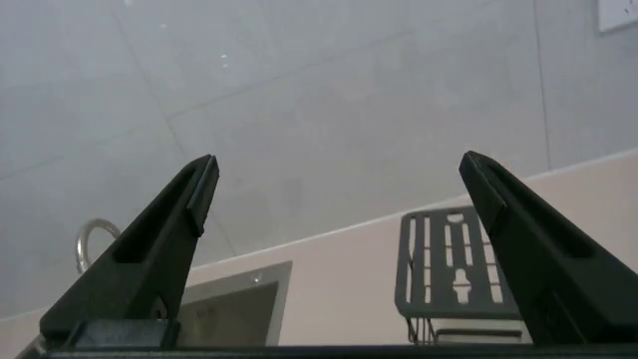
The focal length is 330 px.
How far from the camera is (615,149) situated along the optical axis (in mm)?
599

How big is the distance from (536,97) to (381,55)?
0.920 ft

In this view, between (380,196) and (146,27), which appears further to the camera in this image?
(380,196)

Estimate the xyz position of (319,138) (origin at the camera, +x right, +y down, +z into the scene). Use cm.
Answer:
(-0.1, -8.7, 60.2)

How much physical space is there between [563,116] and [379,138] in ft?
1.06

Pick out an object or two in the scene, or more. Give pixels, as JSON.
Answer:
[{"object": "curved faucet", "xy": [83, 244]}, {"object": "steel sink", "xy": [234, 299]}, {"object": "dark rack", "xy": [454, 273]}]

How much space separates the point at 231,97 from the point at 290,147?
0.14m

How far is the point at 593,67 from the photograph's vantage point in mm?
533

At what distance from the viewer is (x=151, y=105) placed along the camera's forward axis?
0.58 meters

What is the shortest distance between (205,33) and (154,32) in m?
0.08

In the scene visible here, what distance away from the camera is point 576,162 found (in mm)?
608

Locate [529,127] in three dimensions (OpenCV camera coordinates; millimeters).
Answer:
(376, -105, 587)

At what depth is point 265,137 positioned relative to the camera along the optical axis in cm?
60.2

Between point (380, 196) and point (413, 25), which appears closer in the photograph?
point (413, 25)

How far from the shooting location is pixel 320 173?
2.088ft

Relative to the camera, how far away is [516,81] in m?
0.55

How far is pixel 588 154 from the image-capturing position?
603 millimetres
